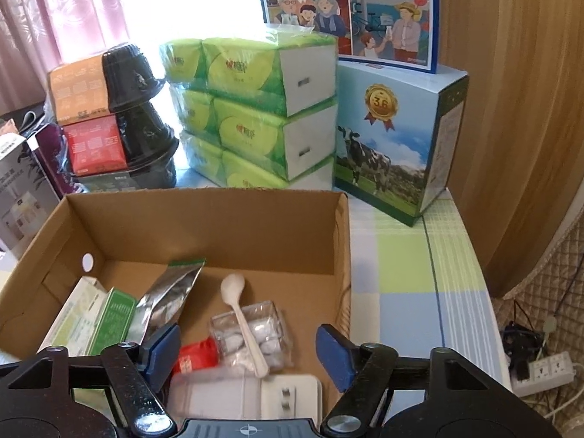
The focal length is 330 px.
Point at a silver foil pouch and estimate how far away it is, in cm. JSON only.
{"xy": [166, 298], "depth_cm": 33.2}
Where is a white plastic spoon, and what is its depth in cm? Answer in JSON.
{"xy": [244, 320], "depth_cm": 32.5}
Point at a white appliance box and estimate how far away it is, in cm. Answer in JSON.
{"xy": [5, 194], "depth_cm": 41.2}
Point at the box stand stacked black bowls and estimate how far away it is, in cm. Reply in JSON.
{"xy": [118, 120], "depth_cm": 41.5}
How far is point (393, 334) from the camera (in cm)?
32.4
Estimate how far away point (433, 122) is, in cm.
29.8
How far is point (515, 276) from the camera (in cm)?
67.9
